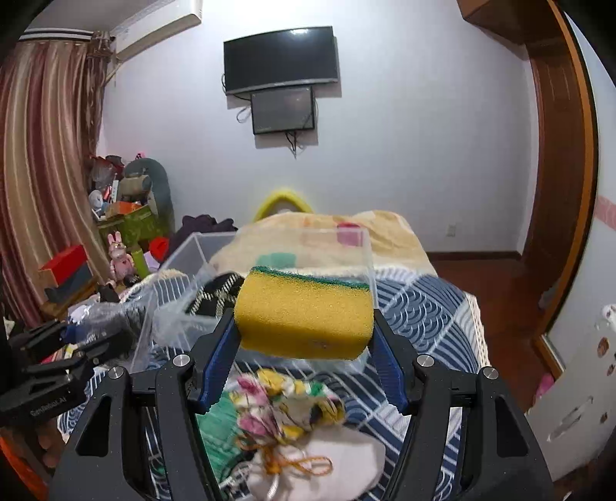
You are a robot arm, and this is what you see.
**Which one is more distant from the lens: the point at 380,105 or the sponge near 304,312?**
The farther one is the point at 380,105.

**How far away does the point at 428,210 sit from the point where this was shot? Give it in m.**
The depth is 1.52 m.

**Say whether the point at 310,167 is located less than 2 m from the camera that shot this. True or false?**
true

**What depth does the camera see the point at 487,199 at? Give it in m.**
1.40 m or so.

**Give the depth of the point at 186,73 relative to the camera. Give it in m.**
About 1.20 m from the camera.

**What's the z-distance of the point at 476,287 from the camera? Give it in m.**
It's roughly 1.34 m from the lens.

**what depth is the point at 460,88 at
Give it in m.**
About 1.06 m from the camera.

